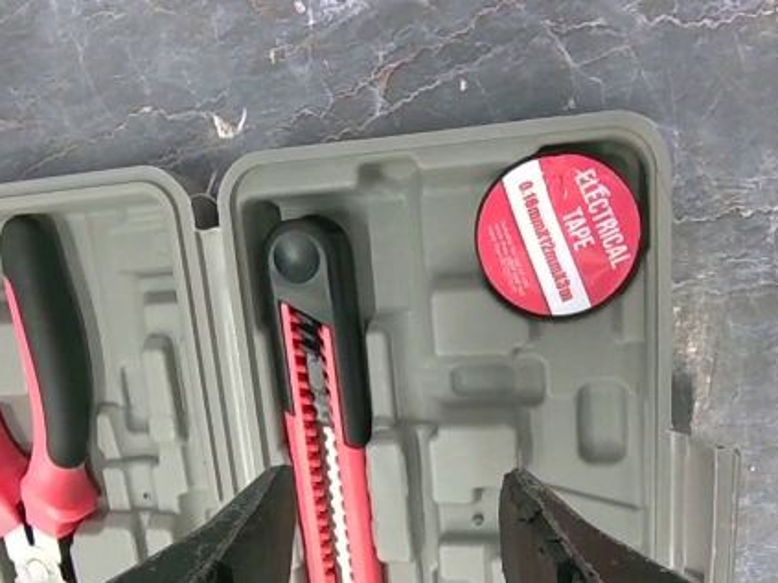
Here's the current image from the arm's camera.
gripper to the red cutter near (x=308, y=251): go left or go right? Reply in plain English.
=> Looks like left.
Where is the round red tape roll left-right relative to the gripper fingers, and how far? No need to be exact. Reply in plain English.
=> Should be 4 centimeters to the right.
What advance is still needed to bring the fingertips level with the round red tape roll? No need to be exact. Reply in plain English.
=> That'd be 8 centimeters.
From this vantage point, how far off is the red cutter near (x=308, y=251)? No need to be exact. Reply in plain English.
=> About 20 centimeters from the camera.
